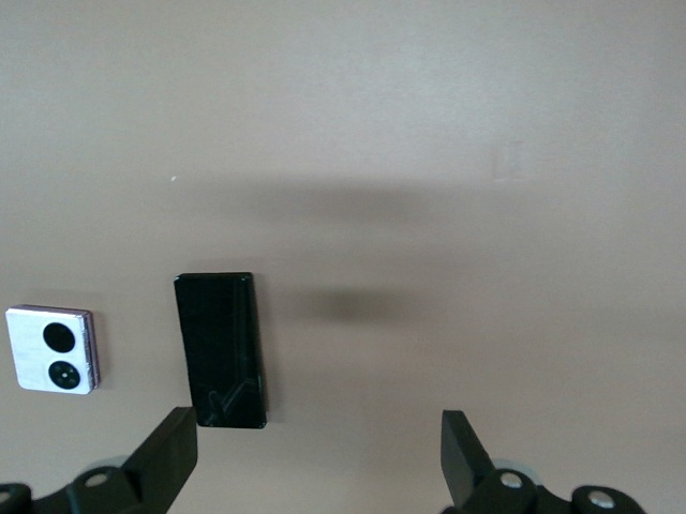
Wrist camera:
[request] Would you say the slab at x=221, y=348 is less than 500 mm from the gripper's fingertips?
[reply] Yes
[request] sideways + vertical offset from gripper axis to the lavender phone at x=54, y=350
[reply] 27.0 cm to the left / 4.3 cm down
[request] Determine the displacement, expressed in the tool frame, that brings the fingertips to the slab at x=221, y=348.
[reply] 10.6 cm to the left / 3.7 cm down / 21.6 cm forward
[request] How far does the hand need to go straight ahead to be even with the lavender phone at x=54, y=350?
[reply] 22.7 cm
